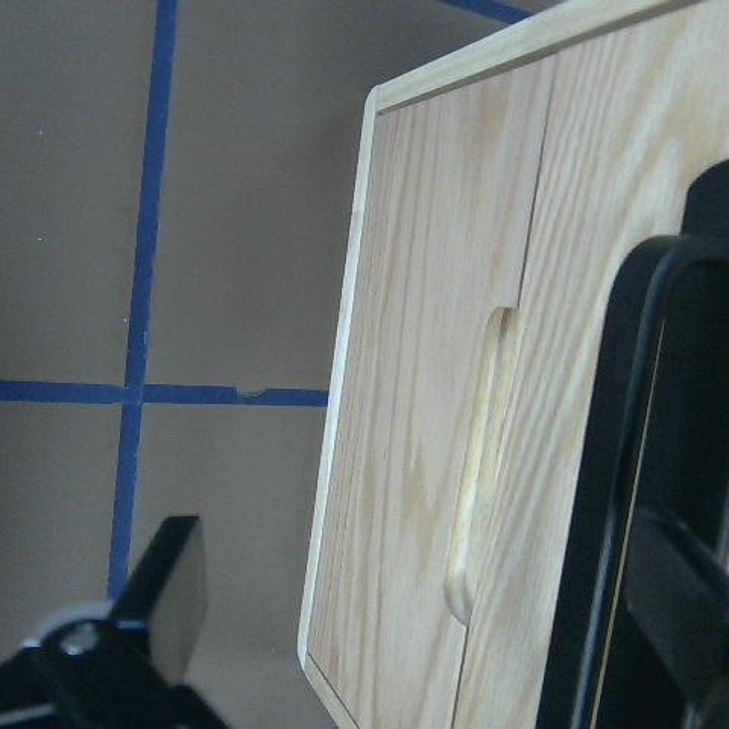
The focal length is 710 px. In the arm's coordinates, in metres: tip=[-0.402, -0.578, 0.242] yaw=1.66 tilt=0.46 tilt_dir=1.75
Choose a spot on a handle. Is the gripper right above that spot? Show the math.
Handle: at (691, 299)
Going straight down, the gripper lands at: (190, 369)
Gap right in the picture: about 0.076 m
Gap up in the picture: about 0.049 m
Picture right, in the arm's axes = (cos(yaw), sin(yaw)) = (cos(1.66), sin(1.66)) = (-0.089, 0.996)
Picture up, in the arm's axes = (-sin(yaw), cos(yaw)) = (-0.996, -0.089)
Move = gap right * picture right + gap up * picture up = 0.076 * (-0.089, 0.996) + 0.049 * (-0.996, -0.089) = (-0.056, 0.071) m
New position = tip + move = (-0.402, -0.578) + (-0.056, 0.071) = (-0.458, -0.507) m
Length of the move = sqrt((-0.056)^2 + 0.071^2) = 0.090 m
Lined up (within 0.02 m)? 0.090 >= 0.02, so no
